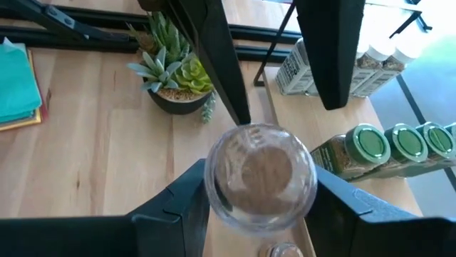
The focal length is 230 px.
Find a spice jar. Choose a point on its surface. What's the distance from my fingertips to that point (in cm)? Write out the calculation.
Where the fingertips would meet: at (254, 168), depth ≈ 10.9 cm
Spice jar: at (355, 150), depth ≈ 22.8 cm
Ahead = object depth - fingertip depth = 22.8 - 10.9 = 11.9 cm
Right of the fingertips ≈ 11.2 cm
Down from the fingertips ≈ 0.3 cm
Distance = sqrt(ahead^2 + right^2 + down^2) = sqrt(11.9^2 + 11.2^2 + 0.3^2) = 16.3 cm
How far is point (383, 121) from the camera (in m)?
1.61
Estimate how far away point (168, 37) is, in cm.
28.6
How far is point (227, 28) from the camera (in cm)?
7.8
